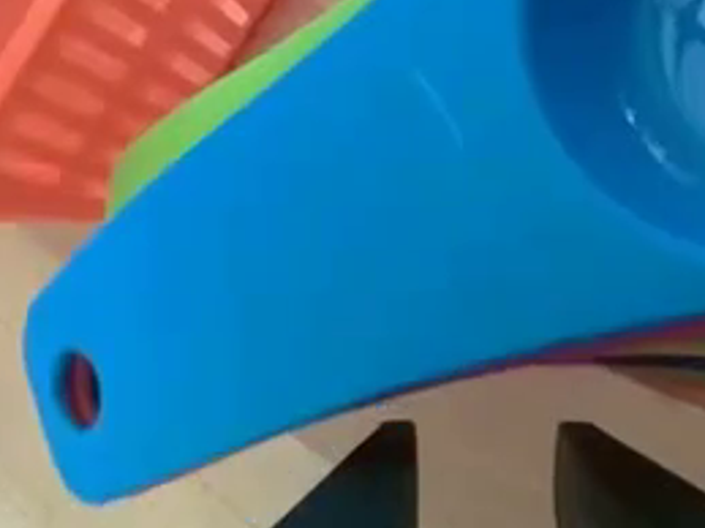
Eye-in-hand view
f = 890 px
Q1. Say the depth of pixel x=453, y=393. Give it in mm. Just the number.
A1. 156

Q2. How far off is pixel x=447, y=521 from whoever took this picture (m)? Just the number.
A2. 0.152

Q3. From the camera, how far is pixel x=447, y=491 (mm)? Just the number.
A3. 153

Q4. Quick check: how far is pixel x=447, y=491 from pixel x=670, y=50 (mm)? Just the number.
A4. 95

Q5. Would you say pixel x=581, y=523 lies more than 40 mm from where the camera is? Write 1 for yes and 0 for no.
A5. 1

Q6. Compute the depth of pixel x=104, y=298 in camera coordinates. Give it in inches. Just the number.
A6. 4.4

